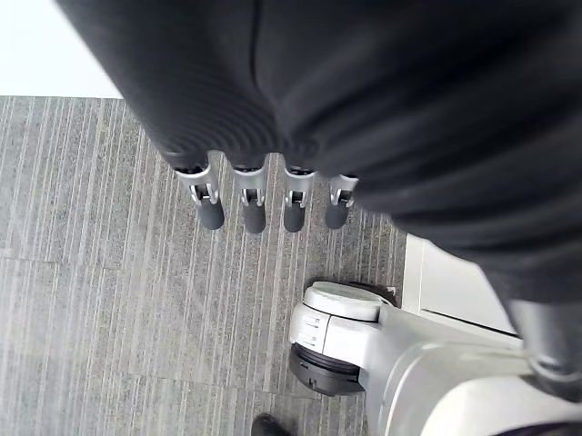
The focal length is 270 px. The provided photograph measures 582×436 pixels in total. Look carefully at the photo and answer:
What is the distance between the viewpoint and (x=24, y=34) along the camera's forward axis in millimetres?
394

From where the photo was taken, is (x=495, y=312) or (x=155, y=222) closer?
(x=495, y=312)

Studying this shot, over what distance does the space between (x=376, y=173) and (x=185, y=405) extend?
1.993 feet

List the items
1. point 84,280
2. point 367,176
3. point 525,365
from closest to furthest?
point 367,176 → point 525,365 → point 84,280

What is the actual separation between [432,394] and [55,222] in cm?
64.8

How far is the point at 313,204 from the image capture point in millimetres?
525

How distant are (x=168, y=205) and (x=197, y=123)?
19.81 inches

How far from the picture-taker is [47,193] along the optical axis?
20.21 inches

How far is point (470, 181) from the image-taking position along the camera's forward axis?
0.07 metres

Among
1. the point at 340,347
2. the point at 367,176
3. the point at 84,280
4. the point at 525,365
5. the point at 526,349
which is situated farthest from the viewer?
the point at 84,280

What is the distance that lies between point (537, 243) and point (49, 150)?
714 millimetres

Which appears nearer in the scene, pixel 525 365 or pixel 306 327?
pixel 525 365

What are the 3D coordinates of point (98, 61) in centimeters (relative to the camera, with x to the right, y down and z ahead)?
(-4.3, -3.5, 5.8)

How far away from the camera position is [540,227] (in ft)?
0.24

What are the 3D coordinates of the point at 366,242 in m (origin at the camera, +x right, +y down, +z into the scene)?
(0.128, 0.030, 0.521)

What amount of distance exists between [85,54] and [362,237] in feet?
1.81

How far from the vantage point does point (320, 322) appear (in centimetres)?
29.0

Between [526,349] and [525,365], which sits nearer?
[526,349]

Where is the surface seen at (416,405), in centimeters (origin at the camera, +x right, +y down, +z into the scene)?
(6.3, 9.7, 14.9)

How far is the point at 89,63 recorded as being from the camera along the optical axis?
1.477 feet

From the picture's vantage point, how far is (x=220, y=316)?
516mm

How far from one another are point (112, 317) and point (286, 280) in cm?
33.1

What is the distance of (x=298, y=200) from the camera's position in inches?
6.59
